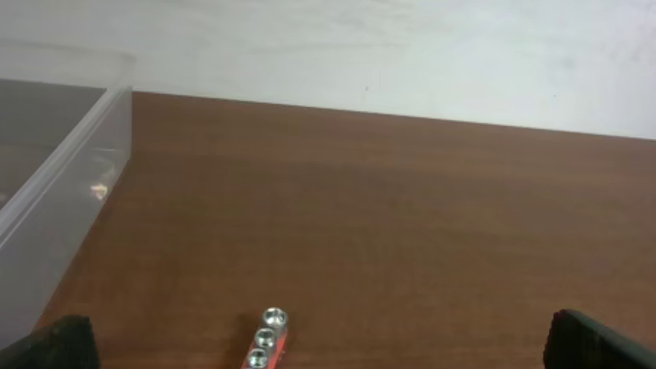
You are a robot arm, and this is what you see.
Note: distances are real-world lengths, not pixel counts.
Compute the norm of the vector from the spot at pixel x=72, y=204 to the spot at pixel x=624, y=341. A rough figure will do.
33 cm.
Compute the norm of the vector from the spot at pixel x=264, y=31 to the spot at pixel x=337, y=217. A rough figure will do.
28 cm.
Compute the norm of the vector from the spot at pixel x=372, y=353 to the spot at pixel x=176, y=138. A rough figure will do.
32 cm.
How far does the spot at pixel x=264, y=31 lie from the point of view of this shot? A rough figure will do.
58 cm.
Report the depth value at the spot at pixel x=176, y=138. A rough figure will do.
51 cm.
